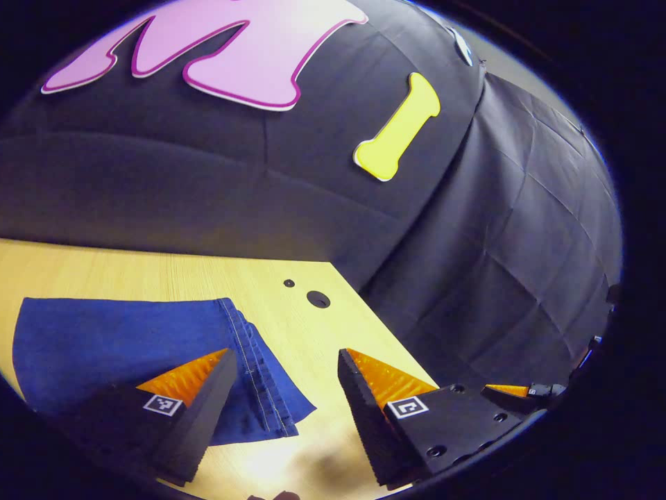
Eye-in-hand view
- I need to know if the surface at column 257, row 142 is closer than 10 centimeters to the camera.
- No
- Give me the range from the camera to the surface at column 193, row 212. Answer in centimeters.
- I'd estimate 26.0 centimeters.
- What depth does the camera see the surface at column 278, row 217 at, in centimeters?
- 35.6 centimeters from the camera.
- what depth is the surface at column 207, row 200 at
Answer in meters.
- Its depth is about 0.256 meters.
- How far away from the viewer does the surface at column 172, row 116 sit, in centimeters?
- Maybe 14.5 centimeters.
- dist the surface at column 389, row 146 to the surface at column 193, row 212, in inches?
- 13.9 inches
